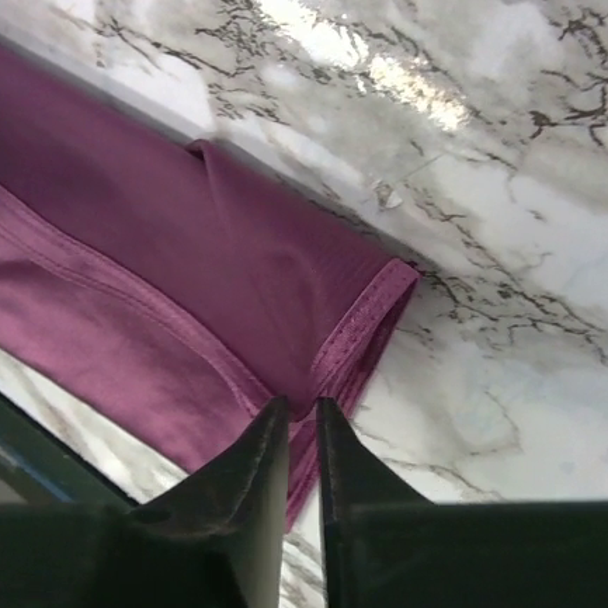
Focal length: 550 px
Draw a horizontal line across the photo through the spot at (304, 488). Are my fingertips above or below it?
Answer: Above
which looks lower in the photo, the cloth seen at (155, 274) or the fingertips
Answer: The fingertips
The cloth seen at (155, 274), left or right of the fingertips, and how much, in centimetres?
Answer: 5.6 centimetres to the left
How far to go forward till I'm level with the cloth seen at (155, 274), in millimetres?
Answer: Approximately 69 millimetres
